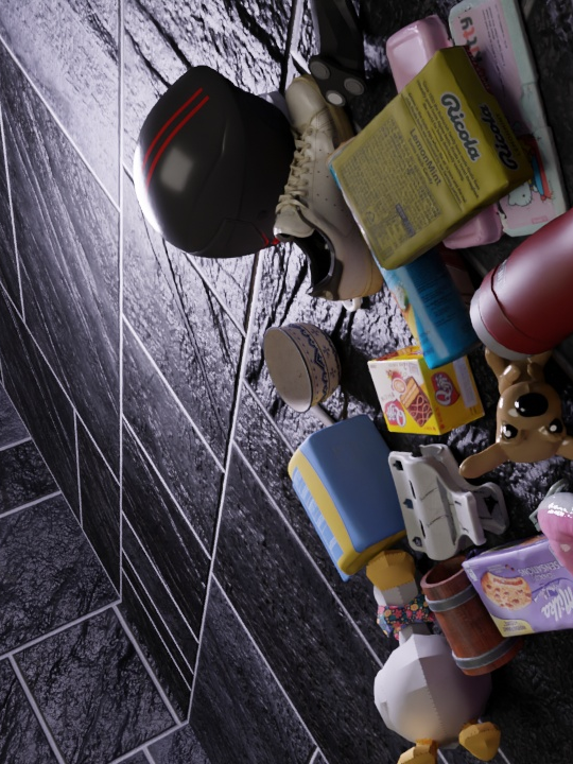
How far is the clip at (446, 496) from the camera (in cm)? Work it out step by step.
Edges: (430, 444), (457, 555)
Physical size ≈ 12.7 cm
Apparent size = √((457 − 430)² + (555 − 444)²) = 114 px
Focal length ≈ 970 px
Distance = focal length × physical size ÷ apparent size = 970 × 12.7 ÷ 114 = 108.1 cm
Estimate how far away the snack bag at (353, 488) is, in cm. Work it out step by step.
Edges: (320, 429), (384, 549)
Physical size ≈ 17.4 cm
Apparent size = √((384 − 320)² + (549 − 429)²) = 136 px
Distance = focal length × physical size ÷ apparent size = 970 × 17.4 ÷ 136 = 124.1 cm
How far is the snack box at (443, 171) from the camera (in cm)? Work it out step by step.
Edges: (347, 207), (499, 103)
Physical size ≈ 15.7 cm
Apparent size = √((499 − 347)² + (207 − 103)²) = 184 px
Distance = focal length × physical size ÷ apparent size = 970 × 15.7 ÷ 184 = 82.8 cm
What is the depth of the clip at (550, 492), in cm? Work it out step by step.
Edges: (565, 478), (532, 525)
Physical size ≈ 5.6 cm
Apparent size = √((565 − 532)² + (525 − 478)²) = 57 px
Distance = focal length × physical size ÷ apparent size = 970 × 5.6 ÷ 57 = 95.3 cm
